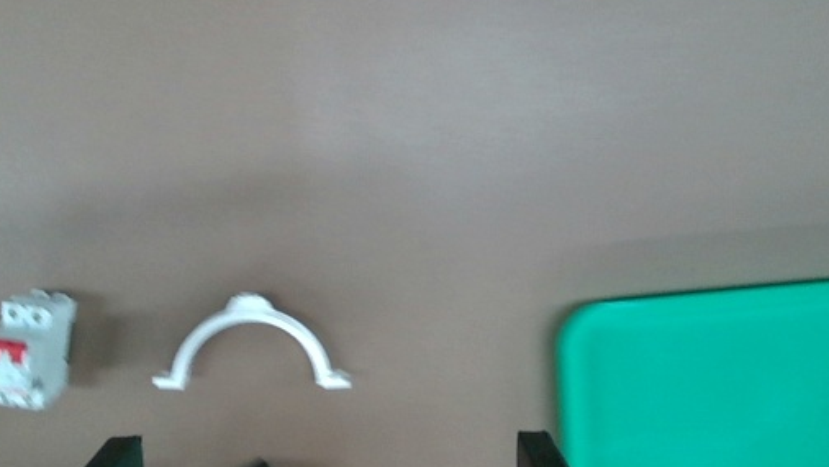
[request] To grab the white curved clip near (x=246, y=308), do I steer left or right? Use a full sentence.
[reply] Relative to my fingers, the white curved clip near (x=246, y=308) is on my left.
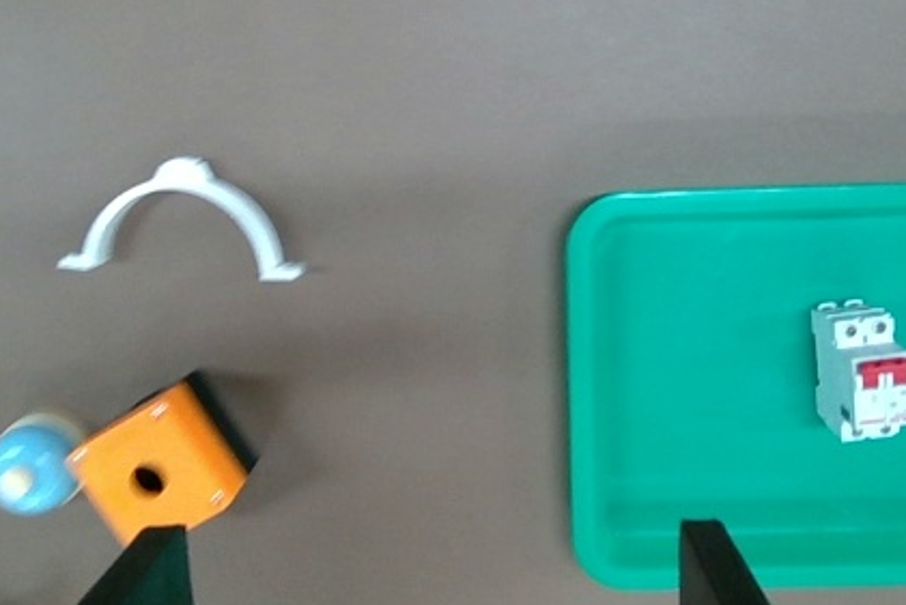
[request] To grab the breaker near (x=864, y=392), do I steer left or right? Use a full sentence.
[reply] Relative to my fingers, the breaker near (x=864, y=392) is on my right.
